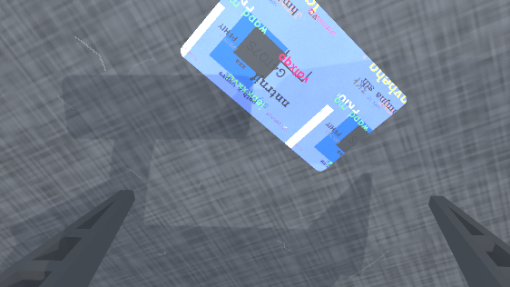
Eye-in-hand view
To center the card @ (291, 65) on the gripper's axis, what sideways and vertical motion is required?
0.3 cm right, 3.4 cm up.

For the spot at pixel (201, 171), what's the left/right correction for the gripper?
4.1 cm left.

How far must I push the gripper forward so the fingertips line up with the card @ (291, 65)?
About 4.3 cm.

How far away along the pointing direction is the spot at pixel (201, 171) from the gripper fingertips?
About 4.4 cm.

